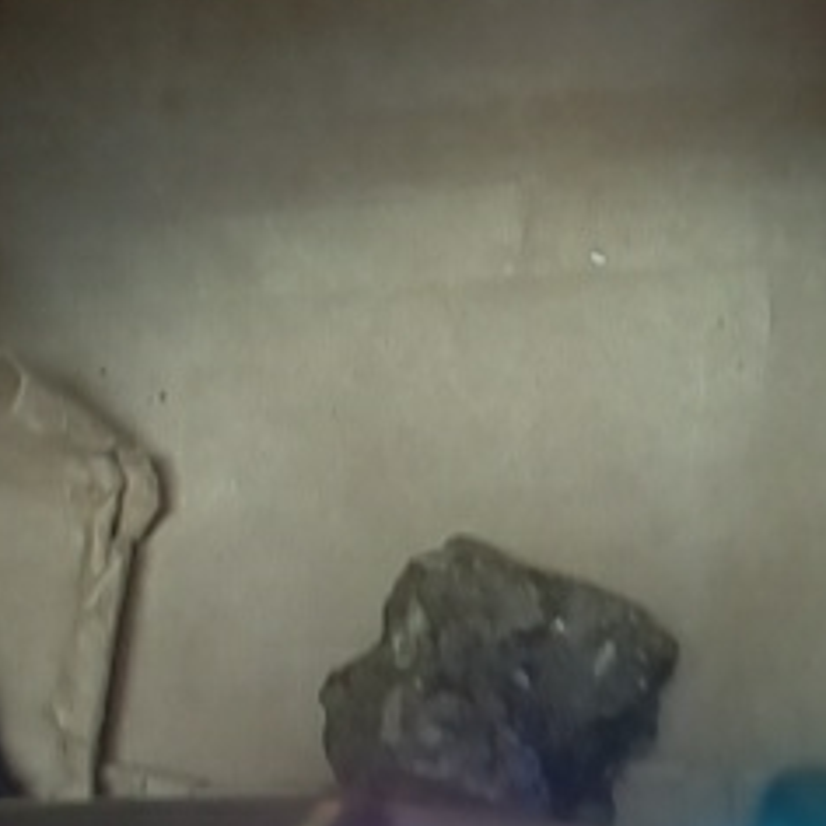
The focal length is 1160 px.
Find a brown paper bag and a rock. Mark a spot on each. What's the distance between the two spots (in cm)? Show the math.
Brown paper bag: at (614, 313), depth ≈ 14.2 cm
Rock: at (495, 680), depth ≈ 14.0 cm
Difference across the image ≈ 4.7 cm
Depth difference = 14.2 - 14.0 = 0.2 cm
Total distance = sqrt(difference across the image^2 + depth difference^2) = sqrt(4.7^2 + 0.2^2) = 4.7 cm
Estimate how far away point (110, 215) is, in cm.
13.8
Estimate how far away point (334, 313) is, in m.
0.141
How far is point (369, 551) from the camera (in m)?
0.143
